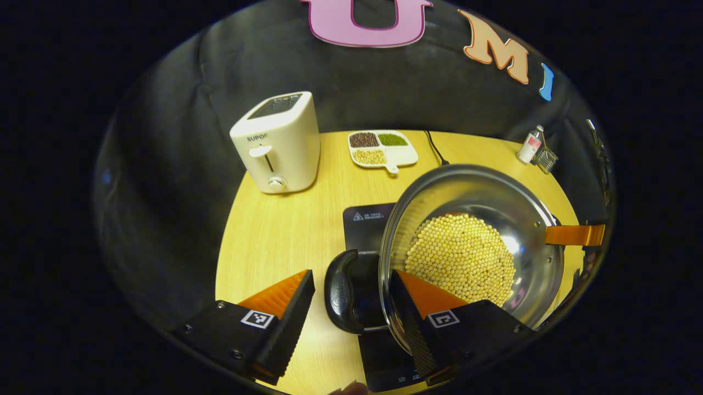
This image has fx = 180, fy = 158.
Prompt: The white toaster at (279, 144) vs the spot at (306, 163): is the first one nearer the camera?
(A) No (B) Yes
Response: B

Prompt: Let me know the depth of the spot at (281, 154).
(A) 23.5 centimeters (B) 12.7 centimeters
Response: A

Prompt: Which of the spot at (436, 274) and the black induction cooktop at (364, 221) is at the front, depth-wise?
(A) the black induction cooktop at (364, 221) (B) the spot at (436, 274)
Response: B

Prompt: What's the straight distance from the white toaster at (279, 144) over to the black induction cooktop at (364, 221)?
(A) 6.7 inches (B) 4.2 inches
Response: A

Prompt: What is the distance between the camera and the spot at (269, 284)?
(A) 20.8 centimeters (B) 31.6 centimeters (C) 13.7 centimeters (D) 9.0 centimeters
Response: A

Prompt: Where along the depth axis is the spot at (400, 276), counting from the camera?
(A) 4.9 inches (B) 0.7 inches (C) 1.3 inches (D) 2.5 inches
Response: A

